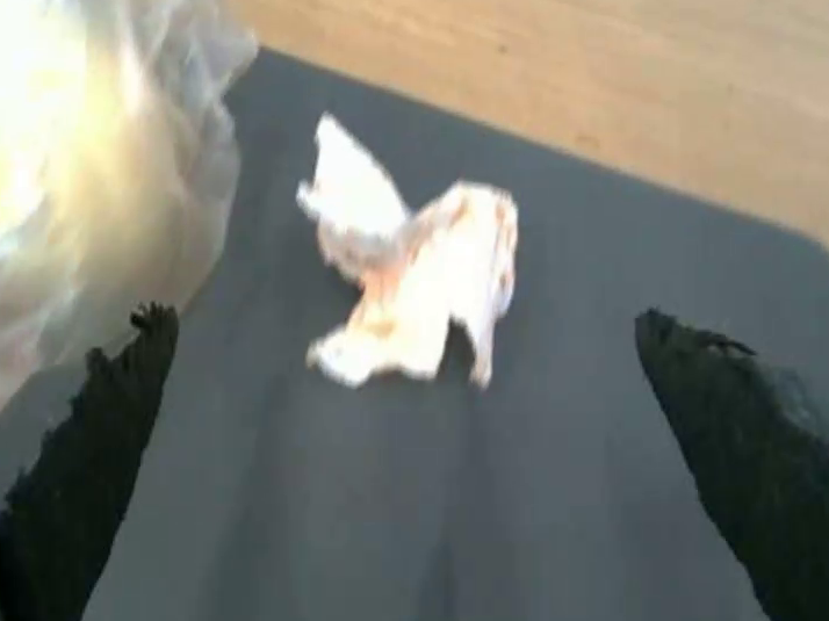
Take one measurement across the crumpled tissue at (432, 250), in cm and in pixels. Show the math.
Actual size ≈ 6.9 cm
Edge pixels: (319, 250), (517, 250)
Apparent size = 517 - 319 = 198 px
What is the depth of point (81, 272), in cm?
12.7
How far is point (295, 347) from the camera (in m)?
0.177
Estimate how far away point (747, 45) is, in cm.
35.6
